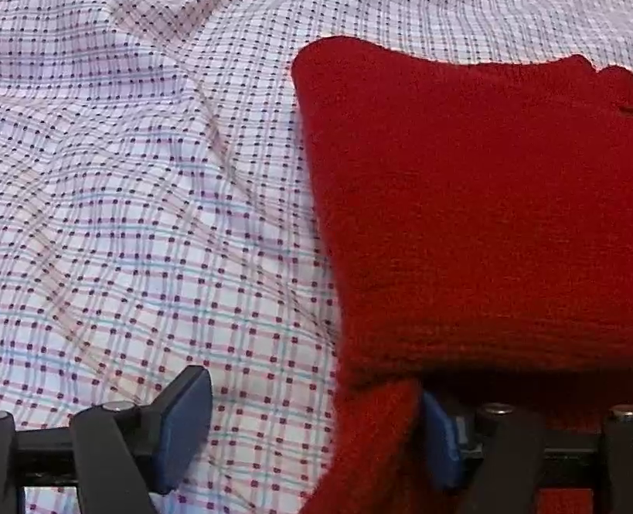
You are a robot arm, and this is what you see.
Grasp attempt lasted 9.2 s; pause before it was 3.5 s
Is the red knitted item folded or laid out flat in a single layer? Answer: Folded.
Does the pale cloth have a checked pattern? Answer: Yes, it does.
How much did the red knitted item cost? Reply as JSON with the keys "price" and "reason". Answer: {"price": null, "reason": "The photo doesn't show what the red knitted item cost."}
Distance between pixel column 1, row 291 and the spot at column 79, row 109 please
[centimeters] Reply in plain English. Answer: In the real scene, pixel column 1, row 291 and the spot at column 79, row 109 are separated by 12.1 cm, point to point.
Tell me if pixel column 178, row 167 is nearer to the camera than 10 cm. Answer: No.
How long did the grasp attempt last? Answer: The grasp attempt lasted 9.2 s.
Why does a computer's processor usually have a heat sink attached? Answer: A heat sink draws heat away from the processor so that it doesn't overheat.
Between pixel column 3, row 293 and the spot at column 79, row 109, which is nearer the lens? Reply in plain English. Answer: Of the spot at column 79, row 109 and pixel column 3, row 293, nearest the camera position is pixel column 3, row 293.
